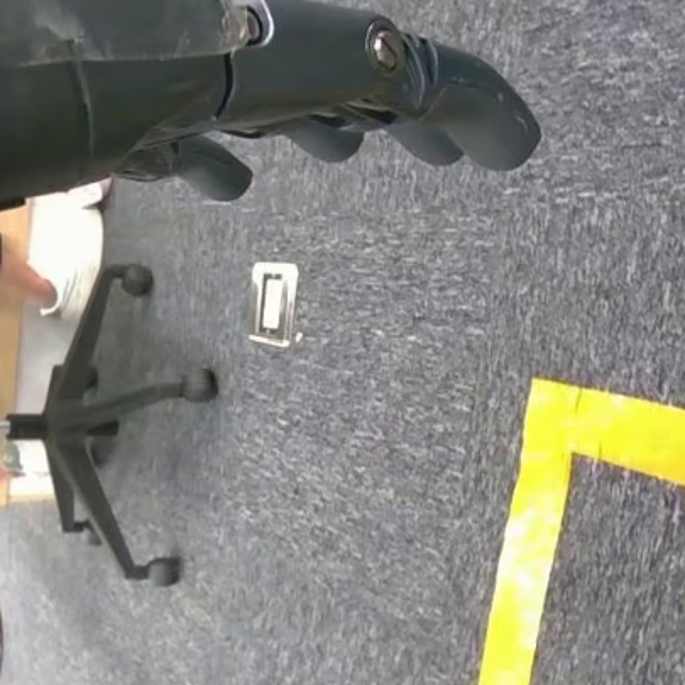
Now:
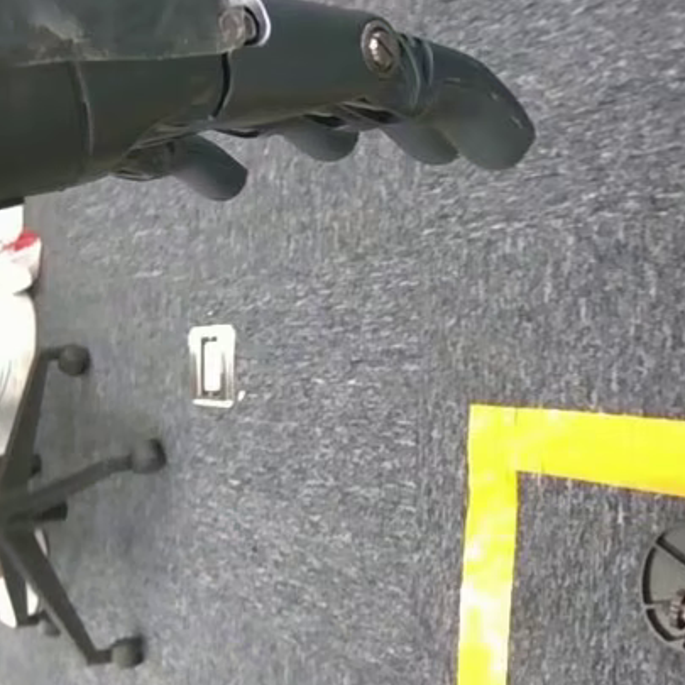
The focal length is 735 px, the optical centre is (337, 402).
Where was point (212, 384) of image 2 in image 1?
[270, 322]
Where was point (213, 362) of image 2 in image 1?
[274, 300]
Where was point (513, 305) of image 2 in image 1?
[591, 280]
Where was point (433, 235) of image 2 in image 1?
[516, 196]
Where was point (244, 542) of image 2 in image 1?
[286, 482]
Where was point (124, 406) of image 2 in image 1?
[181, 332]
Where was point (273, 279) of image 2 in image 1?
[343, 223]
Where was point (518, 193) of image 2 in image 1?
[613, 161]
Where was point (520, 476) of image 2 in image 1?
[574, 457]
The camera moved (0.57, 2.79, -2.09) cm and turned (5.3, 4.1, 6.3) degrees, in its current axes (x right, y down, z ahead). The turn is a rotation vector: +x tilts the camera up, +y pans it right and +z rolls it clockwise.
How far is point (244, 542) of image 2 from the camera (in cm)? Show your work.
In image 1: (286, 482)
Lens distortion: small
Without the rotation = (286, 482) rotated by (-5.3, -4.1, -6.3) degrees = (245, 561)
Parallax in y = 561 - 542 = 19 px
Pixels from centre = 561 - 402 = 159 px
Depth = (focal length · move down - pixels from centre · move ahead) / parallax = (735 · 2.79 - 159 · (-2.09)) / 19 = (2050.65 - (-332.31)) / 19 = 2382.96 / 19 = 125.4 cm
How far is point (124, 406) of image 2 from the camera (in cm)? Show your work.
In image 1: (181, 332)
Lens distortion: small
Without the rotation = (181, 332) rotated by (-5.3, -4.1, -6.3) degrees = (123, 420)
Parallax in y = 420 - 406 = 14 px
Pixels from centre = 420 - 402 = 18 px
Depth = (focal length · move down - pixels from centre · move ahead) / parallax = (735 · 2.79 - 18 · (-2.09)) / 14 = (2050.65 - (-37.62)) / 14 = 2088.27 / 14 = 149.2 cm
